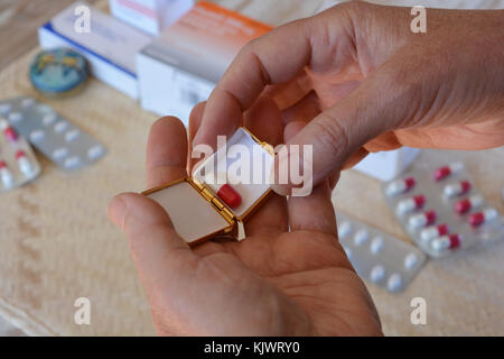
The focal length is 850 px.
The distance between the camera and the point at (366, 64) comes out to 52.3 cm.
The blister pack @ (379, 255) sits 57.8 cm from the camera.
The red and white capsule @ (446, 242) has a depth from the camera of 57.1 cm.
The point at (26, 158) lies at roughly 62.0 cm from the camera.
